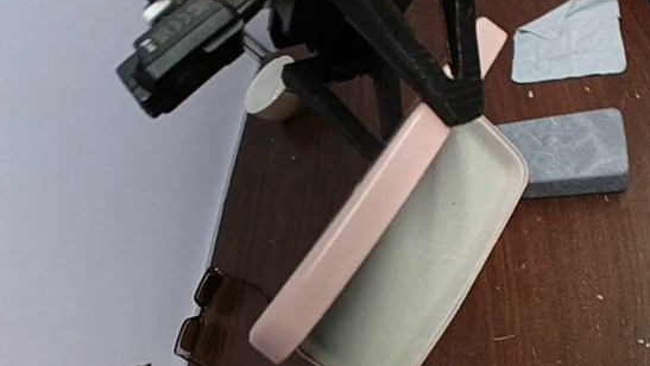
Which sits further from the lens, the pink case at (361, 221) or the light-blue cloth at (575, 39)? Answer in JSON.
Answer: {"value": "light-blue cloth"}
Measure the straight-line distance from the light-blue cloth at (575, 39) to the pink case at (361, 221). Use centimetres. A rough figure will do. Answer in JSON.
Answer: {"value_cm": 41}
